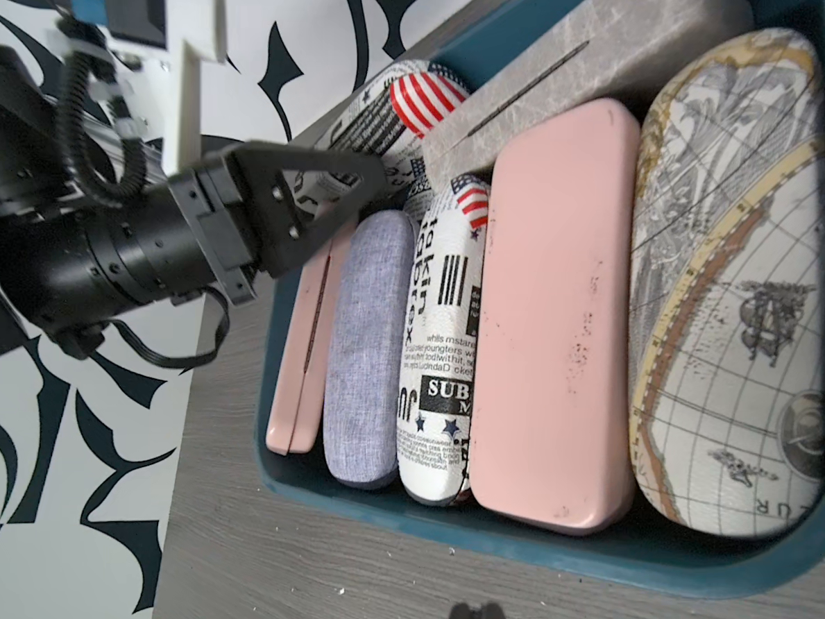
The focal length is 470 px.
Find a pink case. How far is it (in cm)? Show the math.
Pixel: (549, 463)
Opposite edges: (551, 528), (556, 116)
Span in the image = sqrt((556 - 551)^2 + (528 - 116)^2) = 412 px
Real span ≈ 15.8 cm
Depth = focal length * real span / span in the image = 470 * 15.8 / 412 = 18.0 cm
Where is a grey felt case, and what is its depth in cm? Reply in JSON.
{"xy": [364, 342], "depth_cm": 27.8}
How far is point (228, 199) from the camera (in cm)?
22.7
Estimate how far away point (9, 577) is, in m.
0.562
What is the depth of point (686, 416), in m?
0.150
